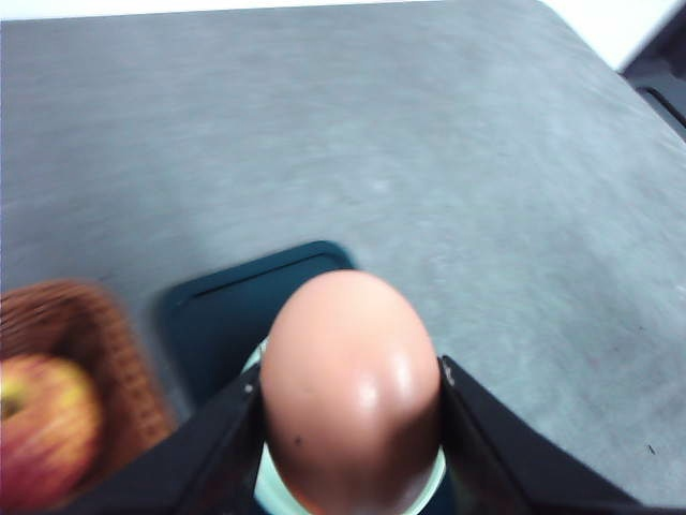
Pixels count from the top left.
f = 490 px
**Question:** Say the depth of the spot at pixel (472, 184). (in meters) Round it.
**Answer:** It's roughly 0.55 meters from the lens.

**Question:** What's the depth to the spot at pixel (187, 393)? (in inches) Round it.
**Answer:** 13 inches or so.

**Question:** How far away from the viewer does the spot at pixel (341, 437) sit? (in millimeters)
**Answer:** It's 95 millimeters away.

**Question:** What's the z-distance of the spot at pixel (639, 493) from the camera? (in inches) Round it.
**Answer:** It's 16 inches away.

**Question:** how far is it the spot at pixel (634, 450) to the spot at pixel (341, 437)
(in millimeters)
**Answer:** It comes to 438 millimeters.

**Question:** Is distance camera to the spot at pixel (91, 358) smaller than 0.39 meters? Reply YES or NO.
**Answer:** YES

